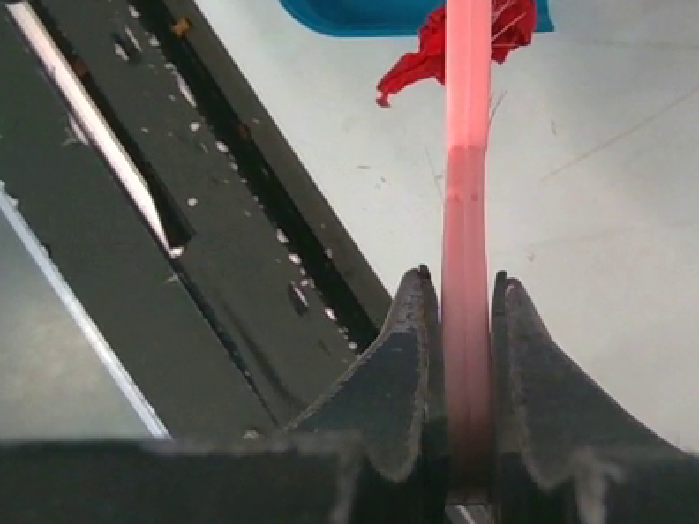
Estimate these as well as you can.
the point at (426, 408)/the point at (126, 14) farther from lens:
The point at (126, 14).
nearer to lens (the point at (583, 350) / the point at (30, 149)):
The point at (583, 350).
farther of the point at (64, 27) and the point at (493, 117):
The point at (64, 27).
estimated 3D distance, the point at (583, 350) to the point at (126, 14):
28 centimetres.
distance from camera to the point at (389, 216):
38 centimetres.
